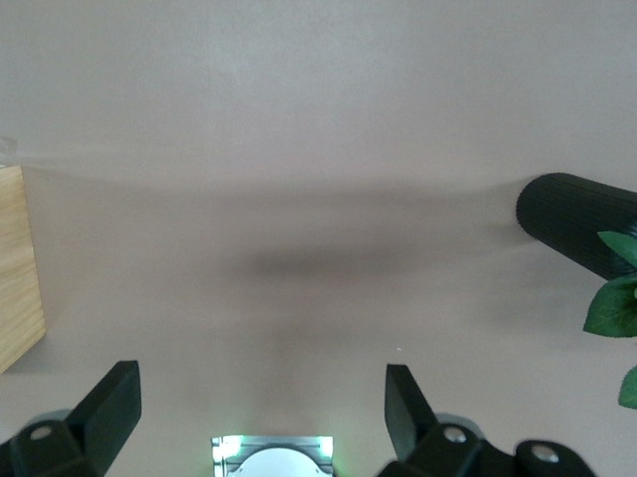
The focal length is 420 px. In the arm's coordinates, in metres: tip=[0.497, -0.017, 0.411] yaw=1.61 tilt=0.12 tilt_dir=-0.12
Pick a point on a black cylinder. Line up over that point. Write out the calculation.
Black cylinder: pixel (564, 208)
Where the gripper would land: (289, 192)
Error right in the picture ≈ 0.307 m
Error up in the picture ≈ -0.002 m
Picture right, in the arm's axes = (cos(yaw), sin(yaw)) = (cos(1.61), sin(1.61)) = (-0.039, 0.999)
Picture up, in the arm's axes = (-sin(yaw), cos(yaw)) = (-0.999, -0.039)
Move = error right * picture right + error up * picture up = 0.307 * (-0.039, 0.999) + (-0.002) * (-0.999, -0.039) = (-0.010, 0.307) m
Goal = tip + move = (0.497, -0.017) + (-0.010, 0.307) = (0.487, 0.290) m
Length of the move = sqrt((-0.010)^2 + 0.307^2) = 0.307 m
Lined up before the move (within 0.02 m)? 0.307 >= 0.02, so no
